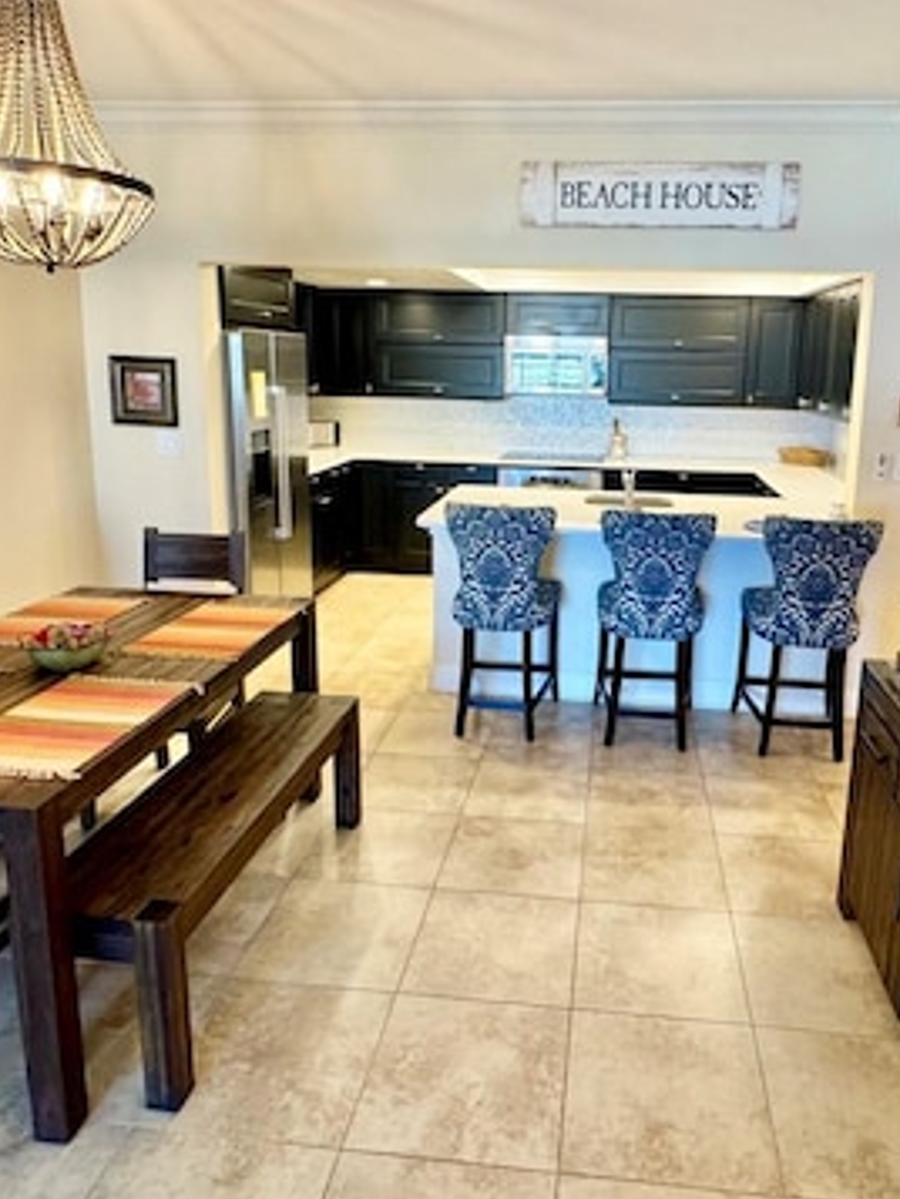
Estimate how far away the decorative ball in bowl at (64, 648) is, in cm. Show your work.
Endpoints: (23, 646), (105, 646)
Actual size ≈ 21.7 cm
Apparent size = 105 - 23 = 82 px
Focal length ≈ 870 px
Distance from the camera = focal length × actual size / apparent size = 870 × 21.7 / 82 = 230.2 cm
